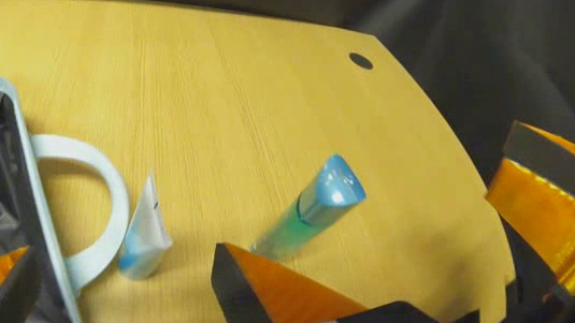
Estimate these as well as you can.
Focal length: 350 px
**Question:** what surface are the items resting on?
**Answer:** a light wood-look tabletop

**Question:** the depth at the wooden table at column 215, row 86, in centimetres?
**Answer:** About 42.8 centimeters.

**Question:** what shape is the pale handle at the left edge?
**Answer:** It's a curved, D-shaped loop.

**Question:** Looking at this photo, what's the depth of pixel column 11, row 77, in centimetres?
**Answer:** About 30.1 centimeters.

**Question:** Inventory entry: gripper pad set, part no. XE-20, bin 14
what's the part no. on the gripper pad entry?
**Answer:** XE-20

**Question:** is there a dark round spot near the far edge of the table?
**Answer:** yes, there is

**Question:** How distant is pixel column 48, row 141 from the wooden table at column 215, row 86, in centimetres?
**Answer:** About 24.5 centimeters.

